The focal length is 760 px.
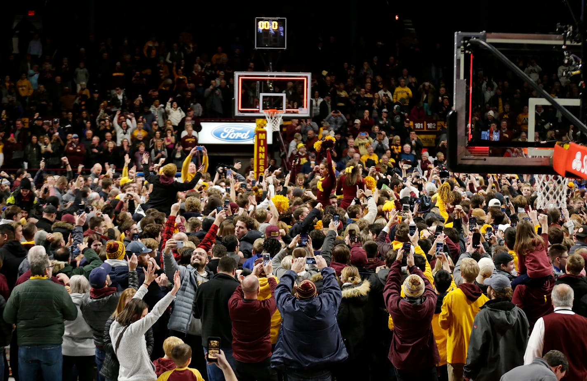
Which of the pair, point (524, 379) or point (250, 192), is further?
point (250, 192)

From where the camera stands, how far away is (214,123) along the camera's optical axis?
23.4m

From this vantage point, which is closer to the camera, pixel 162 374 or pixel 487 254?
pixel 162 374

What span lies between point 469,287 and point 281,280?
188 cm

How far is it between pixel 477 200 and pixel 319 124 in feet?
39.8

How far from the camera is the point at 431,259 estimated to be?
873 cm

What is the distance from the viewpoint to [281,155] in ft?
74.3

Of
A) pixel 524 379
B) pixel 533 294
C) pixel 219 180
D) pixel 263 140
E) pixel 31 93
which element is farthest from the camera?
pixel 31 93

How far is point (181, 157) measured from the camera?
68.5 ft

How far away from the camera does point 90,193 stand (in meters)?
13.7

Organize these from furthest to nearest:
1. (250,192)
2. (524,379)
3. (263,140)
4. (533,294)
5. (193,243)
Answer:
(263,140) > (250,192) > (193,243) > (533,294) > (524,379)

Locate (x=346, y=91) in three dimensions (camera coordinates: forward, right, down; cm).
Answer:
(2552, 180, -333)

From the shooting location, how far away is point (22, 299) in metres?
7.95

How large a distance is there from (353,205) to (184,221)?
258 cm

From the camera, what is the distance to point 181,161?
20844 mm

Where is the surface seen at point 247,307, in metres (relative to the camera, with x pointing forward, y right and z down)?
(7.21, -0.44, 1.11)

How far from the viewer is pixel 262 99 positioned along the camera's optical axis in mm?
20625

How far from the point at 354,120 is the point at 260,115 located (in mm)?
4252

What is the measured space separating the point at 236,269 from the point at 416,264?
6.98 ft

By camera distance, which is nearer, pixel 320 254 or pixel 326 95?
pixel 320 254

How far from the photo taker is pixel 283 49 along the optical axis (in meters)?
21.7

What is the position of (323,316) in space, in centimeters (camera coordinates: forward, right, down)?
(687, 27, 114)

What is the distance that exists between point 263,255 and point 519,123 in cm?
446
